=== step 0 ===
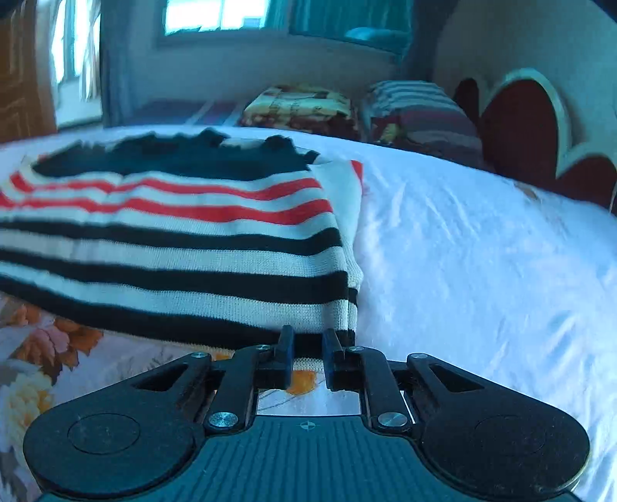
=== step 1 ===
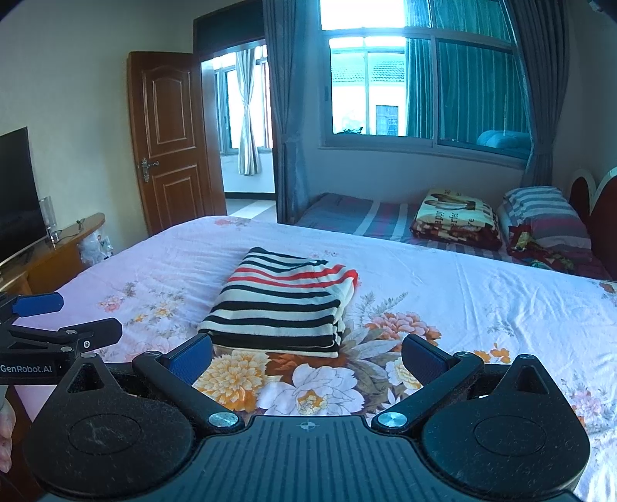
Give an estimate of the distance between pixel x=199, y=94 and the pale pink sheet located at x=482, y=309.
Estimated: 2670mm.

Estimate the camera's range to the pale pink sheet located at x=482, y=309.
468mm from the camera.

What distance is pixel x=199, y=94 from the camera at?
Approximately 2128mm.

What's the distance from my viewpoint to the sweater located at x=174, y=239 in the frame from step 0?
Roughly 172mm.

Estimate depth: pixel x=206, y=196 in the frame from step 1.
Close to 2512mm.

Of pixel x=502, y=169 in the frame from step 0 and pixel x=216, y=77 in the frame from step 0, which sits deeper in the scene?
Pixel x=216, y=77 in the frame from step 0 is farther.

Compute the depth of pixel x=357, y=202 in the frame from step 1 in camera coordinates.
I'd estimate 1991mm.

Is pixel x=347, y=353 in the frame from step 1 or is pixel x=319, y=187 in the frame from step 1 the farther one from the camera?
Pixel x=319, y=187 in the frame from step 1 is more distant.

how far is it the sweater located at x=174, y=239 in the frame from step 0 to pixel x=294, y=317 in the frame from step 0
Straight line: 94mm.

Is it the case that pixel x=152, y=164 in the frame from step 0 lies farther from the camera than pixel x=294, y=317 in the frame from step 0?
yes

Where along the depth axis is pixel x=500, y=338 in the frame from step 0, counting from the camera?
It's 190mm away.

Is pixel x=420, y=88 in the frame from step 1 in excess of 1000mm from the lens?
yes

